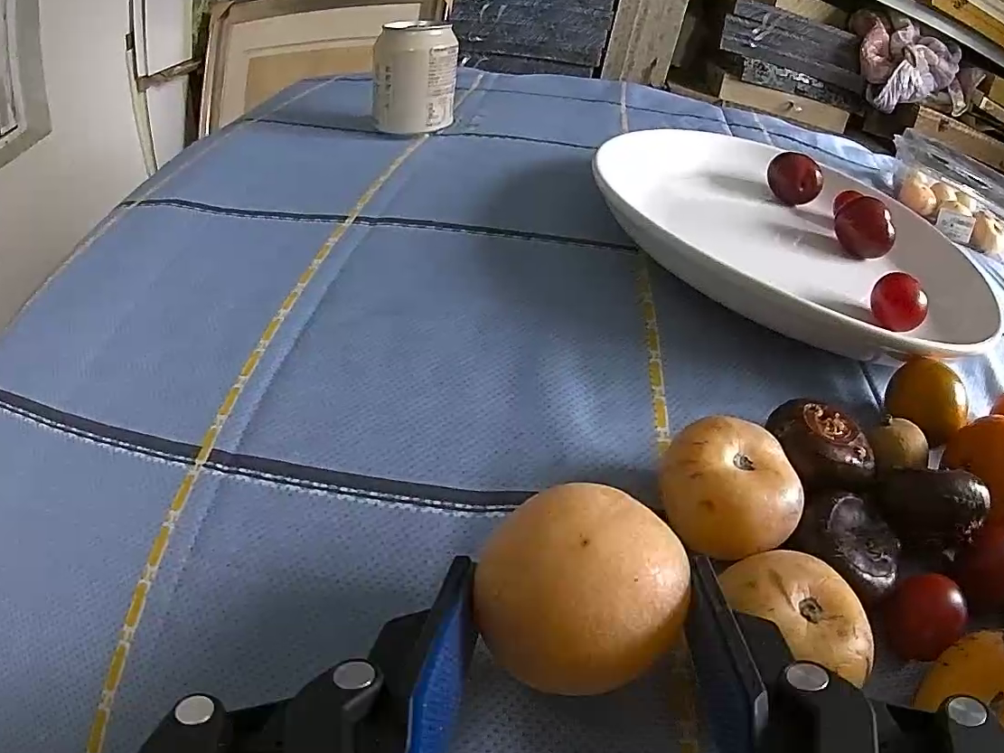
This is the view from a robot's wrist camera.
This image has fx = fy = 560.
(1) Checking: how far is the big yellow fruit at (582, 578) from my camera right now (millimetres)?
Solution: 97 mm.
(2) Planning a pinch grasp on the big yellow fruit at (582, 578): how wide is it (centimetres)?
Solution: 4 cm.
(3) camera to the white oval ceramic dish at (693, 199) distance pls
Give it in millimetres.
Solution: 326 mm.
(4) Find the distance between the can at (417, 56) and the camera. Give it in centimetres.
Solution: 32 cm.
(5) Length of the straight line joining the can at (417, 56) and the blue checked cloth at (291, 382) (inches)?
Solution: 11 in.
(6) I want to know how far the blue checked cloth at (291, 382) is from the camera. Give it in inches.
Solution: 7 in.
